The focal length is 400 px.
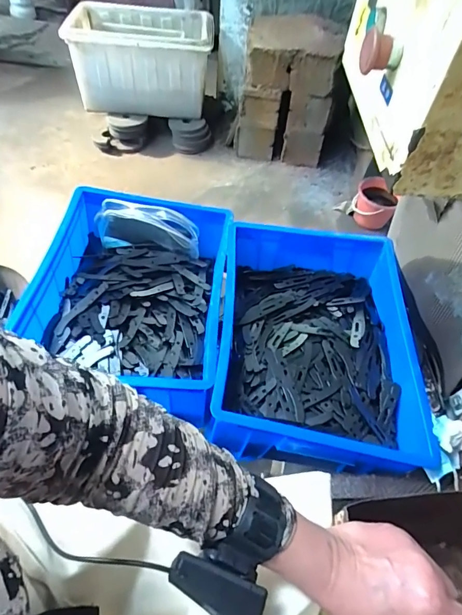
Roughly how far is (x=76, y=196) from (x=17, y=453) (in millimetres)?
628

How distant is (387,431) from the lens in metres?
0.586

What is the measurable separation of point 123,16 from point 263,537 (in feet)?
8.528

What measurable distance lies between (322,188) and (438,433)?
72.39 inches

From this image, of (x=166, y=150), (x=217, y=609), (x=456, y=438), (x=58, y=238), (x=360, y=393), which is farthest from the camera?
(x=166, y=150)

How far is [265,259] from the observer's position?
802mm

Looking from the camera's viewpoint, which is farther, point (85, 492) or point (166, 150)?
point (166, 150)

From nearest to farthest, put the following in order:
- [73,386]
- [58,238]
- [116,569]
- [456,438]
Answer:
[73,386] → [116,569] → [456,438] → [58,238]

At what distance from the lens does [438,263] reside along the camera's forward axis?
0.586m

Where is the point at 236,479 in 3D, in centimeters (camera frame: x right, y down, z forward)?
(0.4, 13.0, 30.1)

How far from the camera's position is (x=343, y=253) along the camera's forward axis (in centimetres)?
77.5

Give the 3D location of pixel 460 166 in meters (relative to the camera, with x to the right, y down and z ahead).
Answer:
(0.212, -0.130, 0.366)

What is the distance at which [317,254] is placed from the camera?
78.4 cm

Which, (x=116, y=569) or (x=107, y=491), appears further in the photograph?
(x=116, y=569)

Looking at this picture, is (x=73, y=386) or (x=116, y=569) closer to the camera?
(x=73, y=386)

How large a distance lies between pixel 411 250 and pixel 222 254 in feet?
1.049

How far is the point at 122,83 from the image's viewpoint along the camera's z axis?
2.271 meters

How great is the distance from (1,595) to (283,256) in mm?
691

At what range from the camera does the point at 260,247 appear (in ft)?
2.593

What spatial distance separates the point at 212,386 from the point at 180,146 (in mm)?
1986

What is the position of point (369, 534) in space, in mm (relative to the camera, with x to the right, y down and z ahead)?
(118, 194, 340)

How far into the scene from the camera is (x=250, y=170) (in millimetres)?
2150

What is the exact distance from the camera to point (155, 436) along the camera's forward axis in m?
0.275
